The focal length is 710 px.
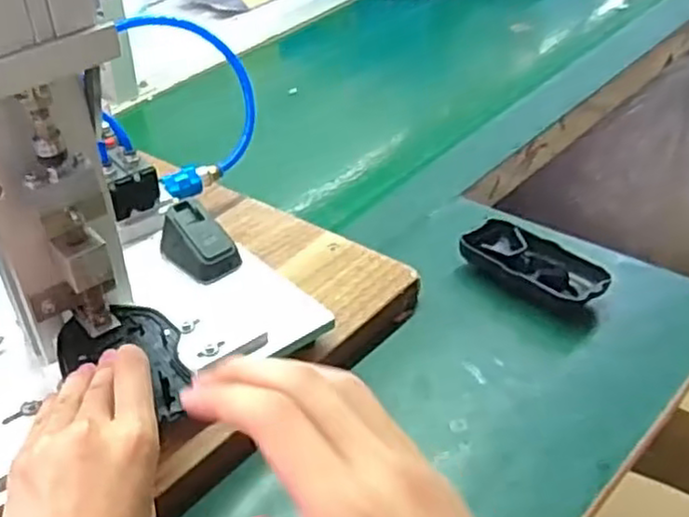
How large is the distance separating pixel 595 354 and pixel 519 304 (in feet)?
0.227

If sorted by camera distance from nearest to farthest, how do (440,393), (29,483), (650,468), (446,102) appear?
1. (29,483)
2. (440,393)
3. (650,468)
4. (446,102)

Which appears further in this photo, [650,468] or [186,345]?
[650,468]

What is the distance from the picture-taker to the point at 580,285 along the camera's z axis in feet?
1.976

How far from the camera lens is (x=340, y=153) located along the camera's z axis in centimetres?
123.7

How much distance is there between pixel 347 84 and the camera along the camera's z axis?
1.230m

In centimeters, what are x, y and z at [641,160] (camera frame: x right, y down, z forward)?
(48.5, -16.0, 136.9)

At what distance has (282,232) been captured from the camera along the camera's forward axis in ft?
2.101

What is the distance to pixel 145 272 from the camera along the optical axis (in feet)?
1.805

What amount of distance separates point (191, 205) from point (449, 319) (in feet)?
0.724

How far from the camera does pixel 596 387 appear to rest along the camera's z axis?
1.775 feet

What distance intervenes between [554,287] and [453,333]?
0.092 meters

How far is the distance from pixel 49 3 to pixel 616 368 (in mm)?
450

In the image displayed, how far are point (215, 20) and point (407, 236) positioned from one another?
0.686 meters

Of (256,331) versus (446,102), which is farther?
(446,102)

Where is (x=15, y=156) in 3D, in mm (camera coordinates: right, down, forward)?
(-174, -55, 357)

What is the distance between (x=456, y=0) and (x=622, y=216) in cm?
47.9

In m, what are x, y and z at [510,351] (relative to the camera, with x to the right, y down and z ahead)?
(0.118, 0.071, 0.564)

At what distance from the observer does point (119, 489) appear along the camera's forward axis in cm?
30.4

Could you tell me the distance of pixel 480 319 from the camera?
0.591 metres

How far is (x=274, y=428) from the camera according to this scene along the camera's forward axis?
0.244 meters

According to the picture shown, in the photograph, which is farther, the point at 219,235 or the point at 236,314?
the point at 219,235

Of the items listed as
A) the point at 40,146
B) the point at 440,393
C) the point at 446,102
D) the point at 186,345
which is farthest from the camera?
the point at 446,102
